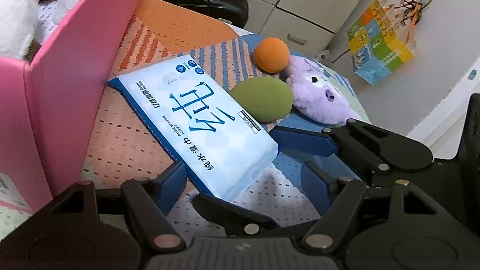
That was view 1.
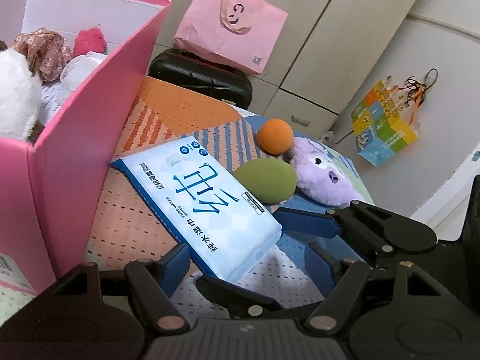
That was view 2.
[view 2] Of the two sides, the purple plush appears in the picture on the right.
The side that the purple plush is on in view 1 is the right.
